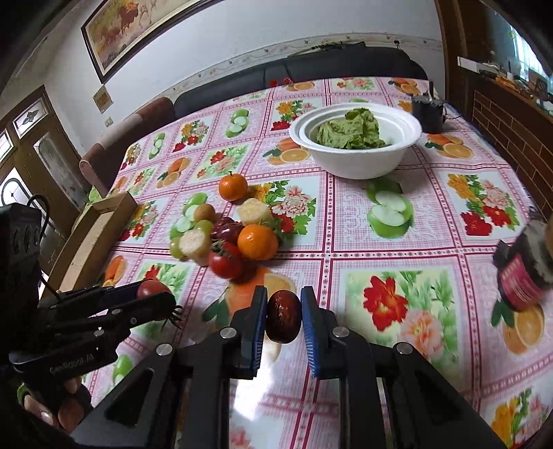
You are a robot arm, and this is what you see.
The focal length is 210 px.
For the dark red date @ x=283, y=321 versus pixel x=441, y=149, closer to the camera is the dark red date @ x=283, y=321.
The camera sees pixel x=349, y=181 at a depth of 22.8 centimetres.
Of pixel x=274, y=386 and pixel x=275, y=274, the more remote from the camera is pixel x=275, y=274.
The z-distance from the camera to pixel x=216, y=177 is 31.0 centimetres.
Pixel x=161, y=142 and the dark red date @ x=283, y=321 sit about 55.4 centimetres from each other.
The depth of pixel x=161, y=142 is 45.3 centimetres.
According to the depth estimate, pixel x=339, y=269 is 16.9 centimetres from the camera.
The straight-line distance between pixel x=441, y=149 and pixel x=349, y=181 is 16.2 centimetres.
